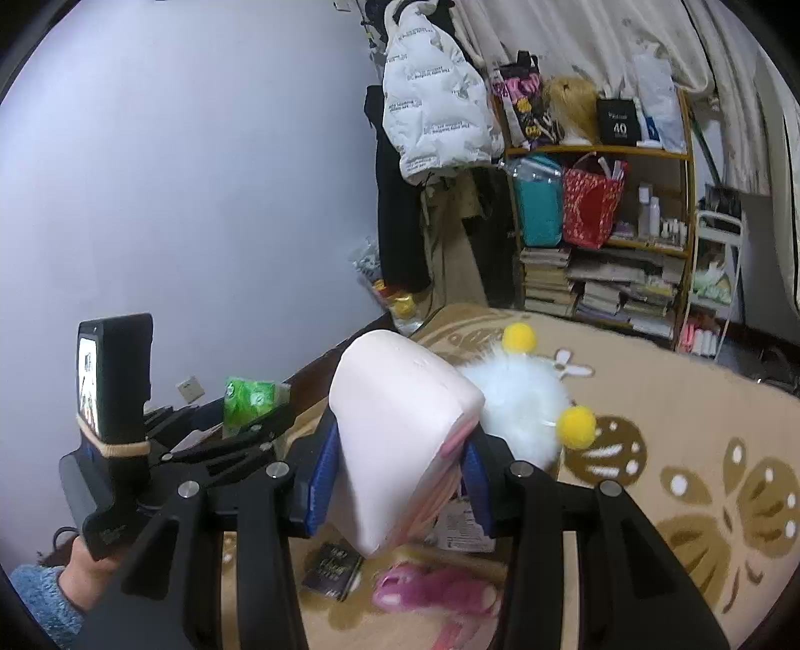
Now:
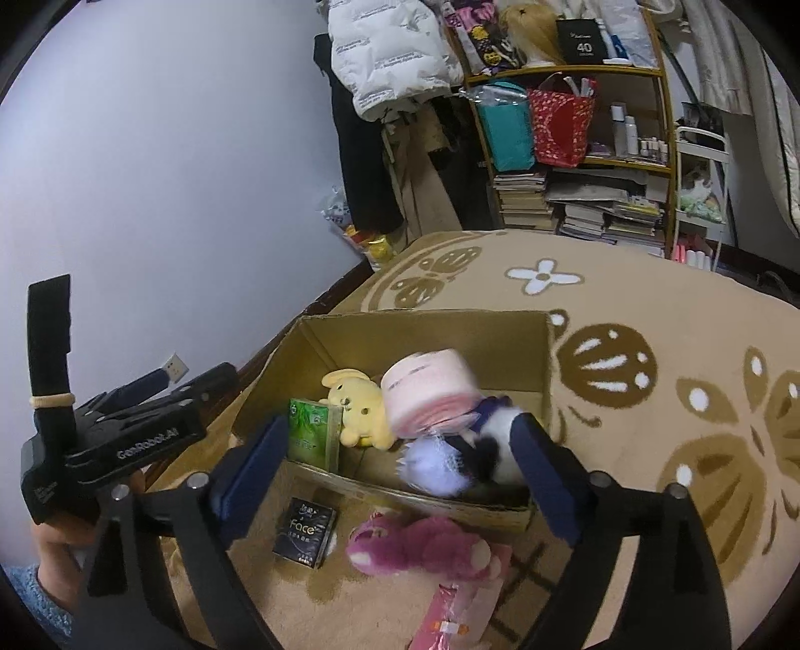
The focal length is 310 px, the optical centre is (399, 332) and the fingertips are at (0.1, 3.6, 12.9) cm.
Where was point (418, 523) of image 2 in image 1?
[437, 572]
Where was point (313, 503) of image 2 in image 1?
[343, 548]
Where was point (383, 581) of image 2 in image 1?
[399, 616]
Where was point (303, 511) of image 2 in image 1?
[333, 553]
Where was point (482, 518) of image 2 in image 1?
[492, 570]
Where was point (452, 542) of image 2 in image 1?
[467, 587]
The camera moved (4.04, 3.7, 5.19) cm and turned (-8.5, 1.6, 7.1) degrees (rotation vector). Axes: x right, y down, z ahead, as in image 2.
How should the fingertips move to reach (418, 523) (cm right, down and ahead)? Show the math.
Same point in image 1: (437, 572)
Lens distortion: too large to triangulate
Estimated depth ≈ 18.0 cm
Right of the camera ≈ 1.3 cm
Down from the camera ≈ 13.0 cm
From the fingertips = (right, down, depth) − fingertips = (1.3, 13.0, 18.0) − (0.1, 3.6, 12.9) = (1.2, 9.4, 5.1) cm
Would closing now pinch that exact spot? no
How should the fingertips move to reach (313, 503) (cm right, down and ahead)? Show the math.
Same point in image 1: (343, 548)
Lens distortion: too large to triangulate
Estimated depth ≈ 25.6 cm
Right of the camera ≈ -8.2 cm
Down from the camera ≈ 16.5 cm
From the fingertips = (right, down, depth) − fingertips = (-8.2, 16.5, 25.6) − (0.1, 3.6, 12.9) = (-8.3, 12.9, 12.7) cm
Would closing now pinch that exact spot? no
